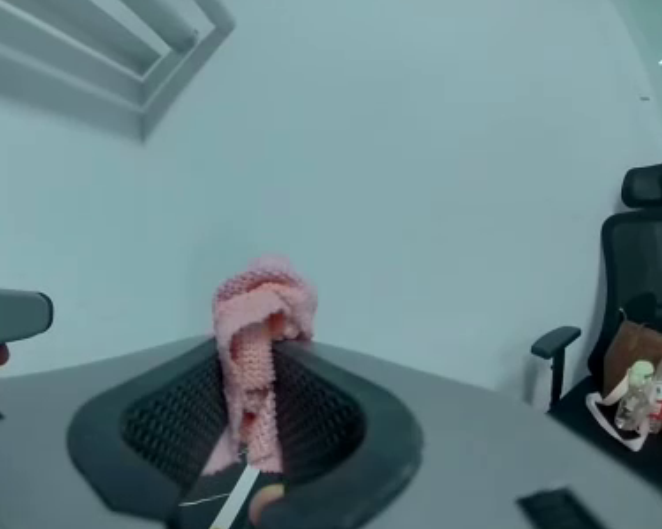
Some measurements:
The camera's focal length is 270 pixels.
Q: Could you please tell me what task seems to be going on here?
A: Picking up or moving a cloth
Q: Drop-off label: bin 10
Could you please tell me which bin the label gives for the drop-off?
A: The label gives bin 10 for the drop-off.
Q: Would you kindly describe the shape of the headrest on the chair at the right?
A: Wide with rounded corners
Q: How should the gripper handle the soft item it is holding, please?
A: Keep a gentle but steady grip so the fabric doesn't slip or snag.
Q: Compare the pink cloth at pixel x=258, y=337 with the spot at x=143, y=152: which one is closer to the camera?
A: pink cloth at pixel x=258, y=337
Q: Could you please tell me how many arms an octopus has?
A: An octopus has eight arms.
